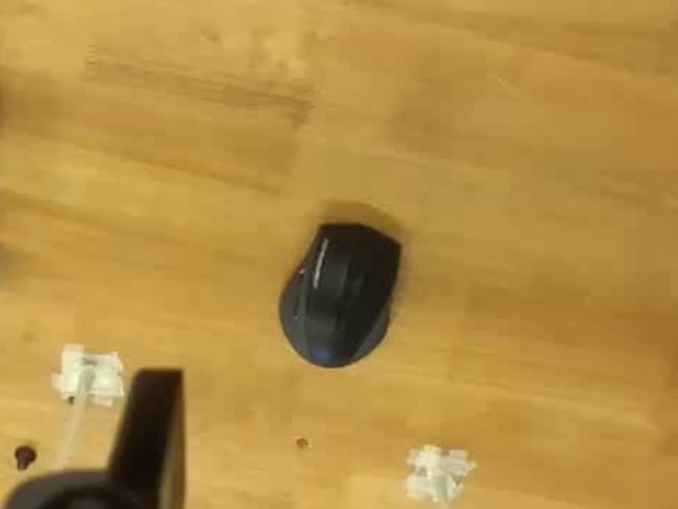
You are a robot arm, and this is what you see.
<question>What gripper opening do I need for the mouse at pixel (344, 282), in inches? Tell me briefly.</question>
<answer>The physical width of the mouse at pixel (344, 282) comes out to 3 inches.</answer>
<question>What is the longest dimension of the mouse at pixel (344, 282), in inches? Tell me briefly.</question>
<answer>Tip to tip, the mouse at pixel (344, 282) measures about 4 inches.</answer>
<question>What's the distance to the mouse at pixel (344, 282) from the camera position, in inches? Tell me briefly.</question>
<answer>Measured from the camera, the mouse at pixel (344, 282) is 26 inches away.</answer>
